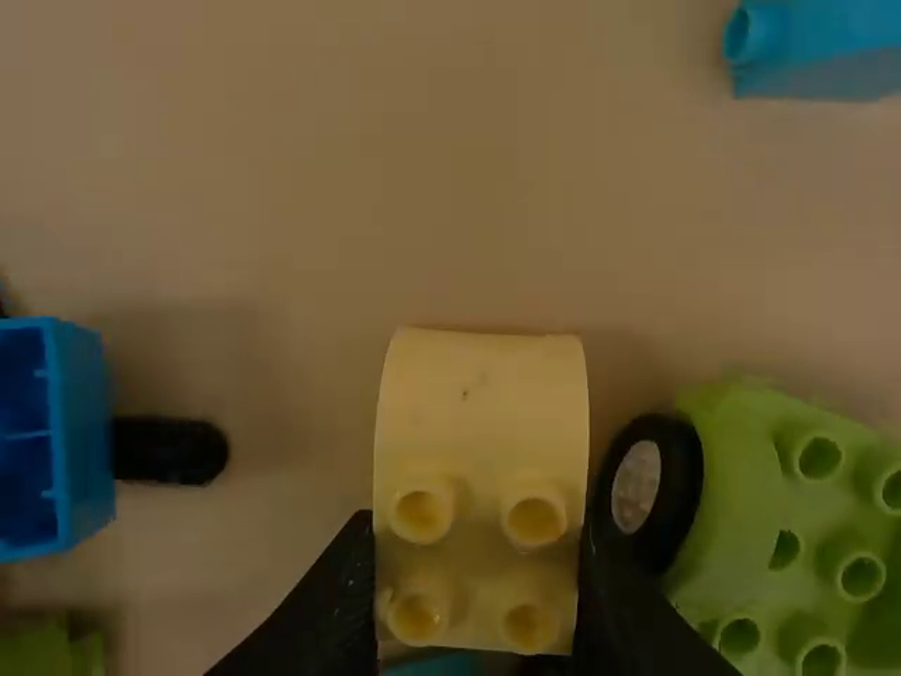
Operator: Work out how far the black wheel is from the camera's viewpoint.
Robot: It's roughly 89 mm from the lens.
Operator: Hey, how wide's the pale yellow block?
Robot: 32 mm
Operator: What's the end-to-end length of the pale yellow block?
Robot: It's about 50 mm long.
Operator: What's the depth to the pale yellow block?
Robot: Maybe 83 mm.
